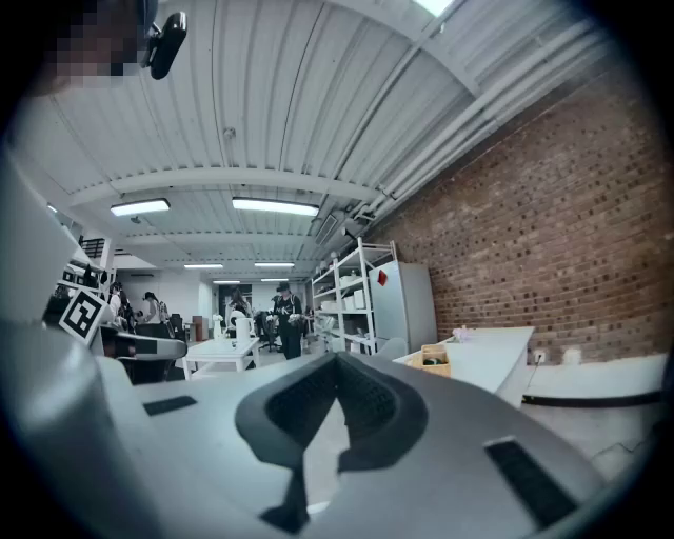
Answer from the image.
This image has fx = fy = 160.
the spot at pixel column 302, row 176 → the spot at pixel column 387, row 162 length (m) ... 1.2
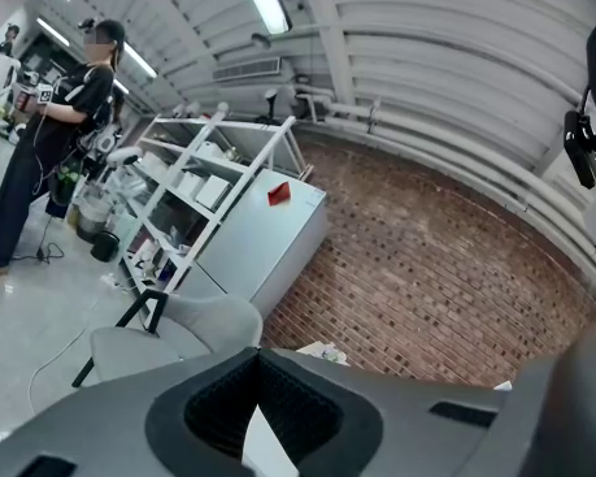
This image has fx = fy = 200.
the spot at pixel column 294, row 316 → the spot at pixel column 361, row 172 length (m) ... 1.5
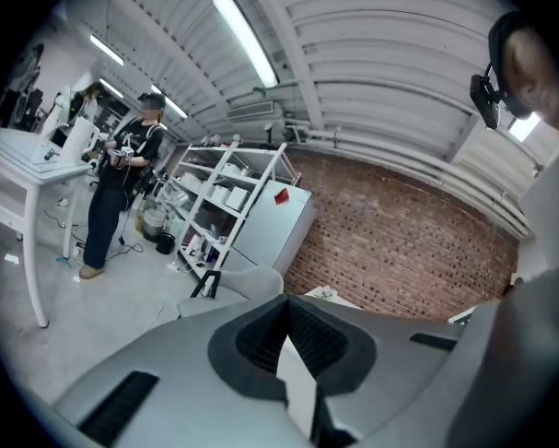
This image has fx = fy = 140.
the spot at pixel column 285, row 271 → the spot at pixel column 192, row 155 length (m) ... 3.7
